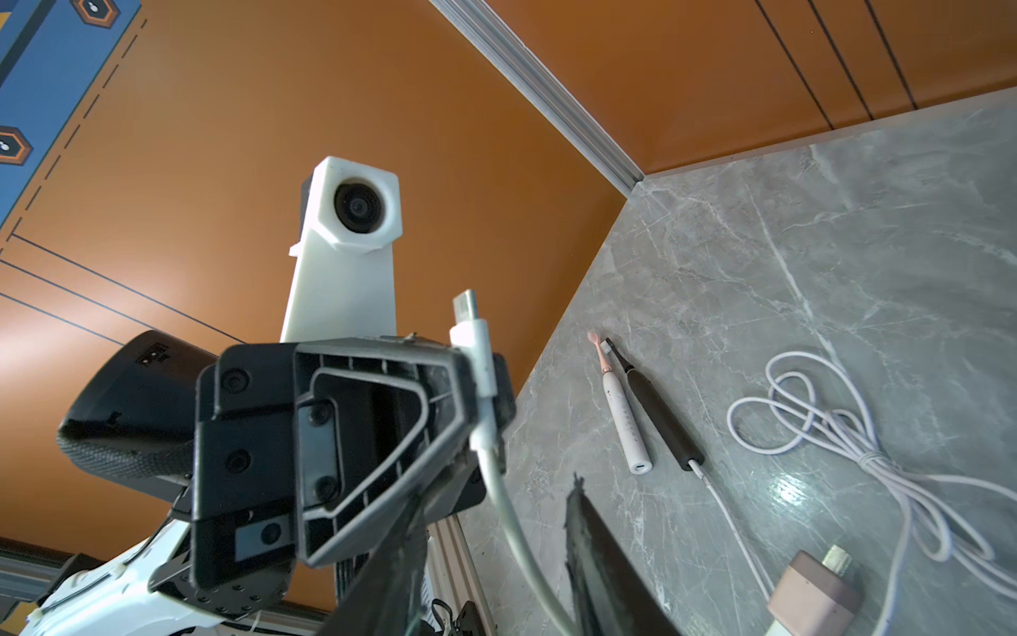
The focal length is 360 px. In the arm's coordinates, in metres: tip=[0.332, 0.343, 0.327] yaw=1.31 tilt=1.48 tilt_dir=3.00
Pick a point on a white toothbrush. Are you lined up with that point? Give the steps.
White toothbrush: pixel (637, 458)
Where the gripper would land if lowered straight down: (499, 513)
Gap right in the image ≈ -0.107 m, ignoring height (the point only appears right of the landing spot because of the viewpoint)
Gap up in the image ≈ 0.191 m
Image right, in the arm's axes = (cos(yaw), sin(yaw)) = (cos(1.31), sin(1.31)) = (0.258, 0.966)
Image up, in the arm's axes = (-sin(yaw), cos(yaw)) = (-0.966, 0.258)
Move = gap right × image right + gap up × image up = -0.107 × (0.258, 0.966) + 0.191 × (-0.966, 0.258) = (-0.212, -0.054) m
New position = tip + move = (0.332, 0.343) + (-0.212, -0.054) = (0.120, 0.289) m
Distance to move = √((-0.212)² + (-0.054)²) = 0.219 m
Lined up (within 0.02 m)? 0.219 ≥ 0.02, so no
